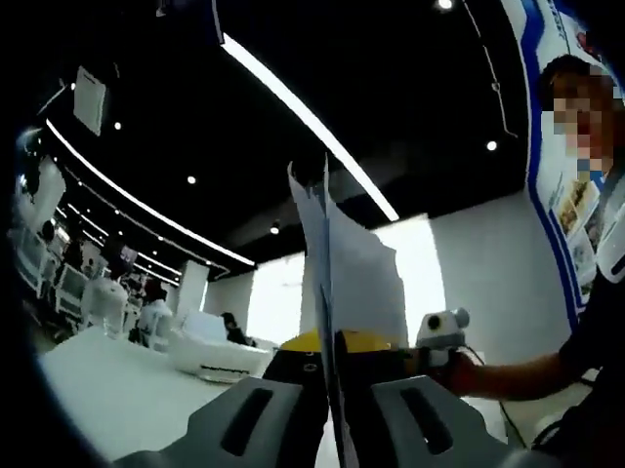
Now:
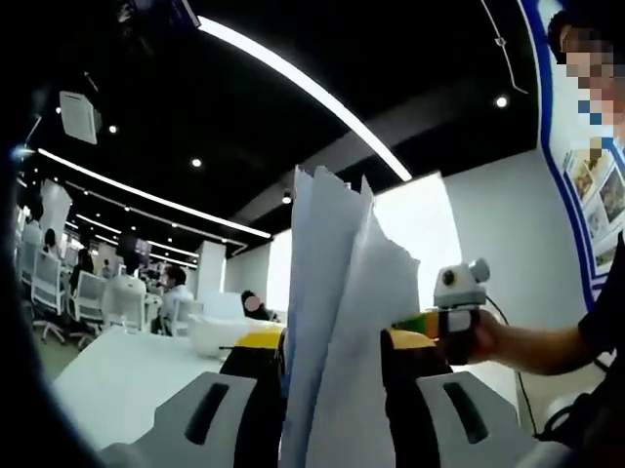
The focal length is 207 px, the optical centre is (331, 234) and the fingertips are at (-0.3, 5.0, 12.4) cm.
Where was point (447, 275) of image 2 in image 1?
[432, 320]
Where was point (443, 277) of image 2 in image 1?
[429, 321]
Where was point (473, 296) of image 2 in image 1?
[454, 339]
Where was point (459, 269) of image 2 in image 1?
[443, 315]
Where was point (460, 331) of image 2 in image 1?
[439, 366]
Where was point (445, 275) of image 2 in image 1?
[431, 320]
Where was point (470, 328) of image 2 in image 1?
[448, 364]
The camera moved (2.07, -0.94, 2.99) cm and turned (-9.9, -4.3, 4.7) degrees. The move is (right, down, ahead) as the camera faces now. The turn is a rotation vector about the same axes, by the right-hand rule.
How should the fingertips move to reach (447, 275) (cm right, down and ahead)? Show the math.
Match in image 1: (432, 320)
Lens distortion: too large to triangulate
Estimated depth ≈ 26.6 cm
Right of the camera ≈ 17.2 cm
Down from the camera ≈ 6.0 cm
From the fingertips = (right, down, depth) - fingertips = (17.2, 6.0, 26.6) - (-0.3, 5.0, 12.4) = (17.5, 1.0, 14.2) cm
Would closing now pinch that exact spot? no
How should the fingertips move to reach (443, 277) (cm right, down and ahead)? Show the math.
Match in image 1: (429, 321)
Lens distortion: too large to triangulate
Estimated depth ≈ 27.0 cm
Right of the camera ≈ 16.8 cm
Down from the camera ≈ 6.4 cm
From the fingertips = (right, down, depth) - fingertips = (16.8, 6.4, 27.0) - (-0.3, 5.0, 12.4) = (17.1, 1.4, 14.6) cm
Would closing now pinch that exact spot? no
